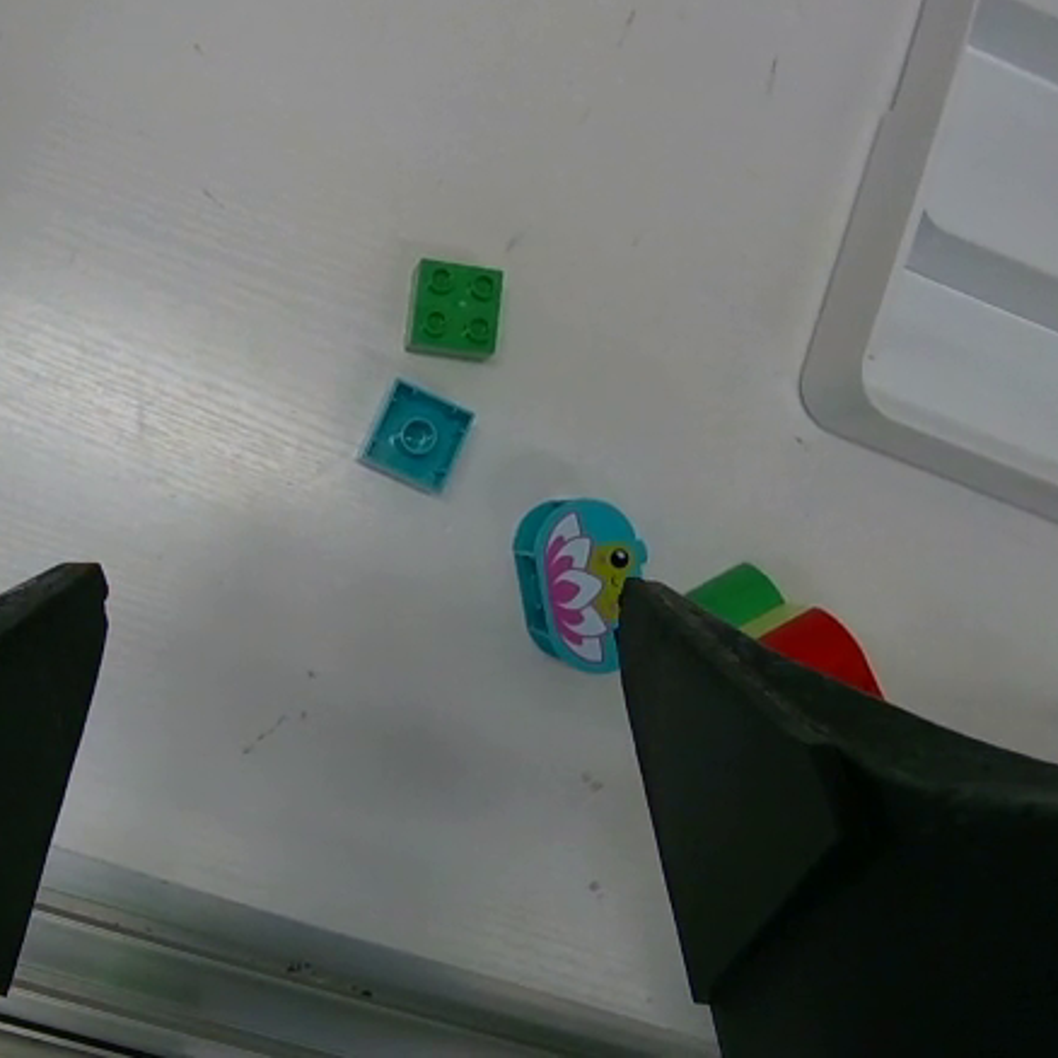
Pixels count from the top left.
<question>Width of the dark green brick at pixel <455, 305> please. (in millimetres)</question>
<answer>32 millimetres</answer>
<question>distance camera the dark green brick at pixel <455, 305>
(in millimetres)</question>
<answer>348 millimetres</answer>
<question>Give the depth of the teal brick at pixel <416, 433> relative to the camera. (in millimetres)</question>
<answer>348 millimetres</answer>
